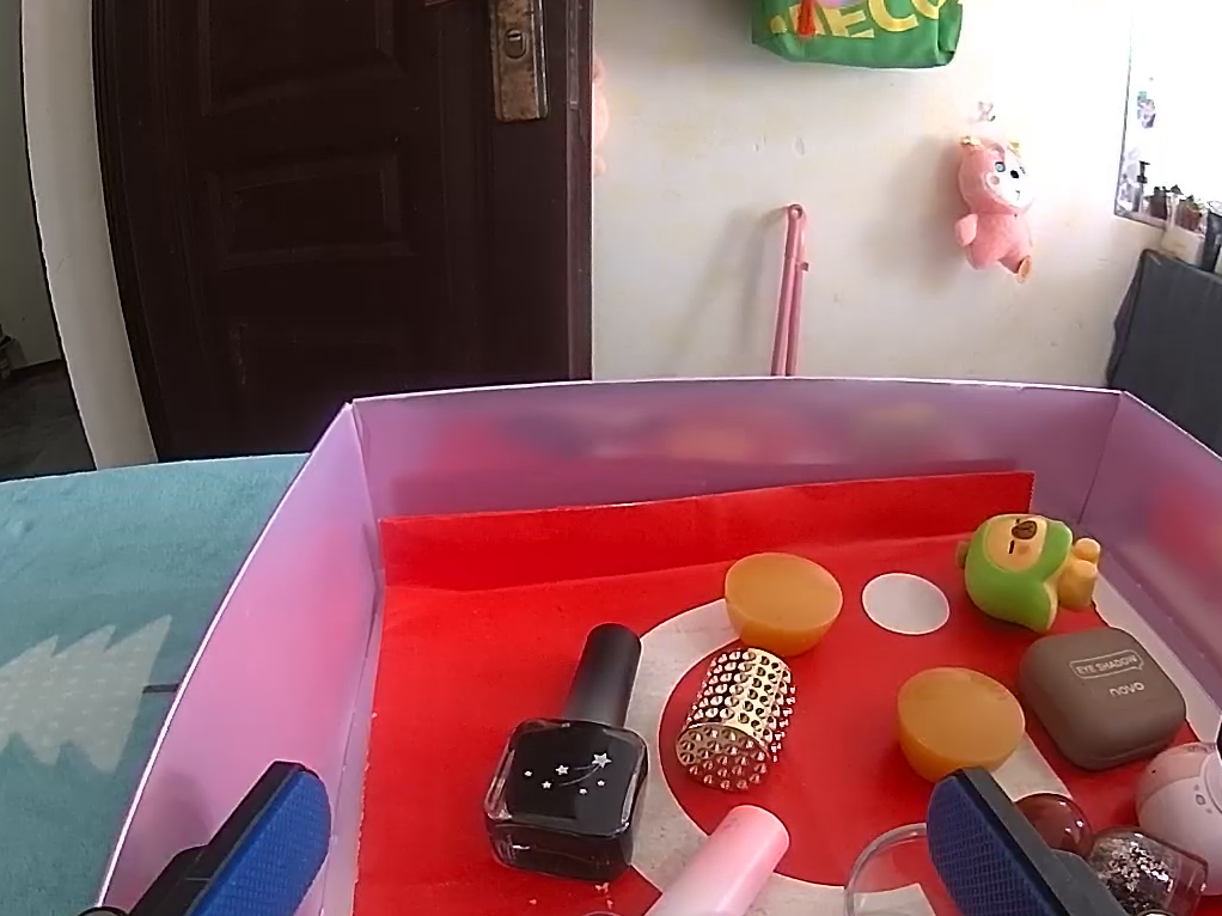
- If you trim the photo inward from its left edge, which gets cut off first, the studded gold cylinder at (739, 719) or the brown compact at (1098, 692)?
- The studded gold cylinder.
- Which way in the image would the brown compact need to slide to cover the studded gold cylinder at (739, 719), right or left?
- Left.
